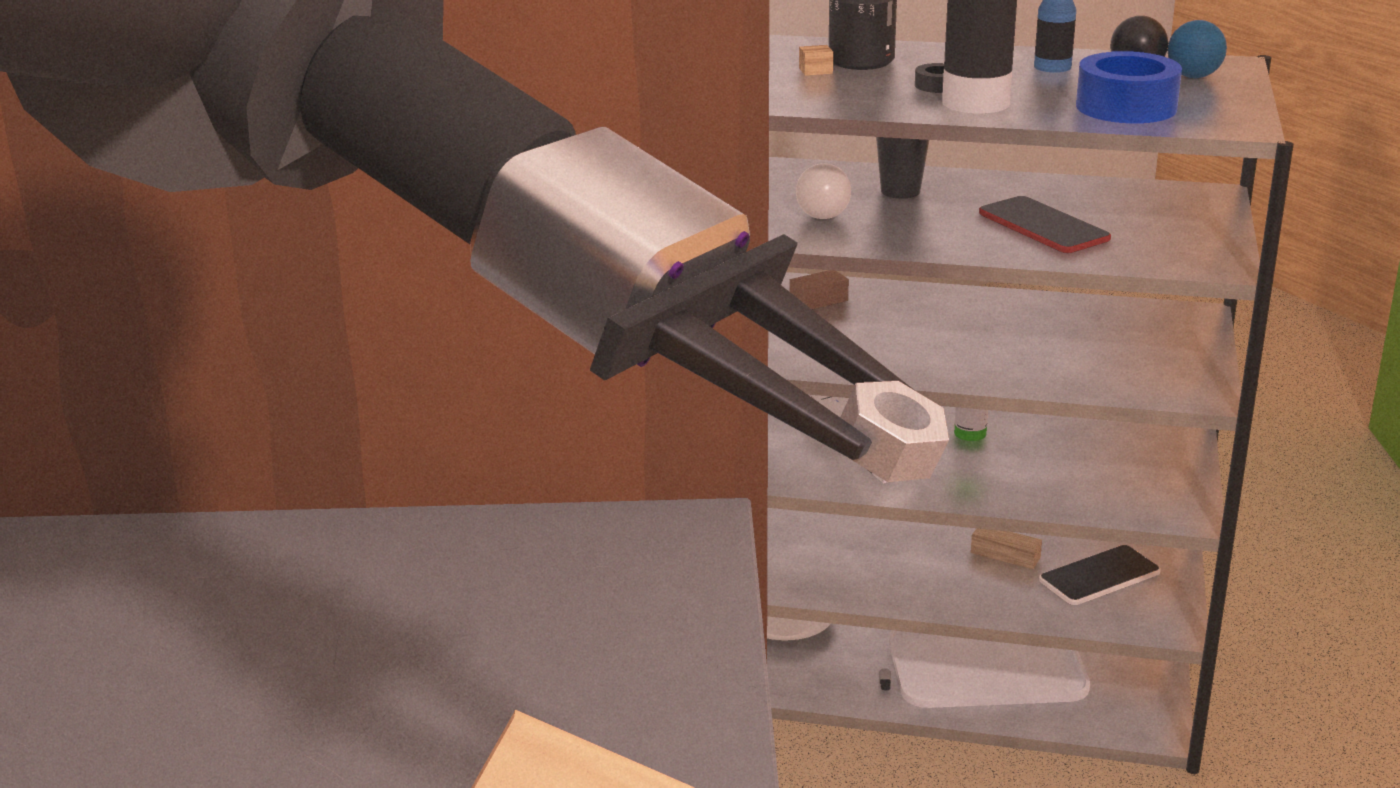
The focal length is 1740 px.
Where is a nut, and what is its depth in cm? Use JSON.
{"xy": [897, 430], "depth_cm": 45.6}
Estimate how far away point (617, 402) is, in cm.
98.3
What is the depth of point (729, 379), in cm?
46.2
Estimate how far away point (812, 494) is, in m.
2.171
